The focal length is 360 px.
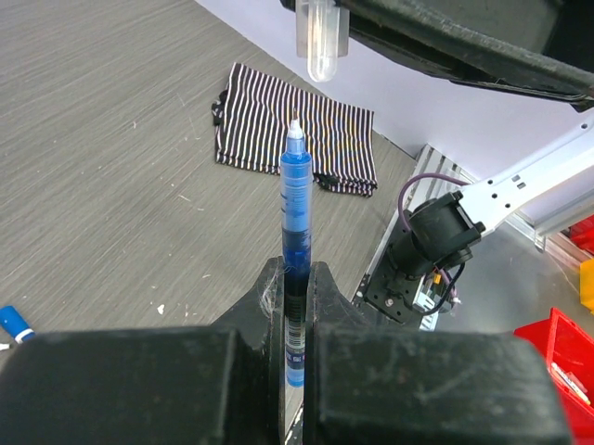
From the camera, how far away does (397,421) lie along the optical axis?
1.19 inches

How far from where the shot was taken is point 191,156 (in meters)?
0.525

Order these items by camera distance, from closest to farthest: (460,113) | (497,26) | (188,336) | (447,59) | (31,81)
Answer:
(188,336) → (497,26) → (447,59) → (31,81) → (460,113)

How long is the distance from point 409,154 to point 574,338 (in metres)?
0.446

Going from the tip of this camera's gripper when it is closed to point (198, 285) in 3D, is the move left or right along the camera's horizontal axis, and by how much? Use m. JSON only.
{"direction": "left", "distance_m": 0.116}

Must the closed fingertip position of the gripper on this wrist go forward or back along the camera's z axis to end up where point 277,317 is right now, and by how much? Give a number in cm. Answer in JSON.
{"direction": "back", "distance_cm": 6.1}

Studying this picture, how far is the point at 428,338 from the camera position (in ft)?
0.115

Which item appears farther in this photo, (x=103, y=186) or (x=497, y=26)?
(x=103, y=186)

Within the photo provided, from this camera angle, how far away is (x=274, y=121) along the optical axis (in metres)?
0.607

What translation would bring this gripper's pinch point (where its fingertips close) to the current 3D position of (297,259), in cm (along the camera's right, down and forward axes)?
(0.2, -0.5, -2.7)

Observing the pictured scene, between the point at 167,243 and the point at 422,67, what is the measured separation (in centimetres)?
39.2

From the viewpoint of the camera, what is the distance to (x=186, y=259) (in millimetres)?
445

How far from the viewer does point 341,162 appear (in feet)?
2.022

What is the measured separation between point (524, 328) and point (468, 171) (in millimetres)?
337

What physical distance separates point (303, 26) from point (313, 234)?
465mm

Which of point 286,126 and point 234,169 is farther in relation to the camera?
point 286,126

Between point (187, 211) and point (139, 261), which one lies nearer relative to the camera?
point (139, 261)

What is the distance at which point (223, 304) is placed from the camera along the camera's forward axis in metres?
0.434

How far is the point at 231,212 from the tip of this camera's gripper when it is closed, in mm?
365

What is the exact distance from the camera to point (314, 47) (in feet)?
0.244

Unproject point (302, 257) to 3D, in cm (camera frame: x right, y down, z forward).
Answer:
(0.2, 1.1, 12.2)

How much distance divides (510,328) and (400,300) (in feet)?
0.712

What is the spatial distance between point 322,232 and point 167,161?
0.243 meters

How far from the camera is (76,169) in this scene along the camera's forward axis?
449 mm

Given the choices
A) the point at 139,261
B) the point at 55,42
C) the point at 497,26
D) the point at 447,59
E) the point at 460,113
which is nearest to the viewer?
the point at 497,26

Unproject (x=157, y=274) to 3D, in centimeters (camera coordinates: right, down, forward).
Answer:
(-16.3, 5.9, 42.2)

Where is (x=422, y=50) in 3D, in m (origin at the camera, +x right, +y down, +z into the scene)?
(0.035, -0.048, 0.099)
